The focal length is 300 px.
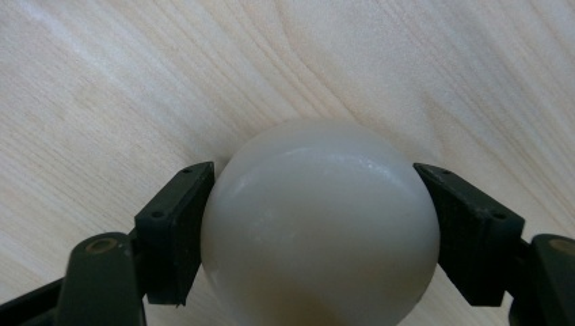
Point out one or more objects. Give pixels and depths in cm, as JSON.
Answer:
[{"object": "white ball", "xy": [319, 224], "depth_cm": 7.2}]

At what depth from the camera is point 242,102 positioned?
10.1 centimetres

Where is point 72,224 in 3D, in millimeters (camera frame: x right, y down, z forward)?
(-83, 24, 113)

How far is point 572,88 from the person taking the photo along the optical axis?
102 millimetres

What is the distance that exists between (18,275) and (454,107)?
0.593 feet

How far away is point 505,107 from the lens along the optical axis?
0.340 ft

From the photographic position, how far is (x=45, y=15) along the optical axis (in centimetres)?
9.1

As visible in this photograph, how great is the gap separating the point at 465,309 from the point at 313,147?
11.7 cm

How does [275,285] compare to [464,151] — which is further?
[464,151]

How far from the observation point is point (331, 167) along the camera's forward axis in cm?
7.0

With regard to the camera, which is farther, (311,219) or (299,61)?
(299,61)

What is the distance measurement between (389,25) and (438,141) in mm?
44

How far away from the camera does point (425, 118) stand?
0.104 metres

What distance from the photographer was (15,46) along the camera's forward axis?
0.308ft

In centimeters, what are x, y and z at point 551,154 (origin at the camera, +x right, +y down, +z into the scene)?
(9.9, -0.3, 10.9)

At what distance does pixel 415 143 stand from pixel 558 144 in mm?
53

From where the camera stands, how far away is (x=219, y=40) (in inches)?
3.73
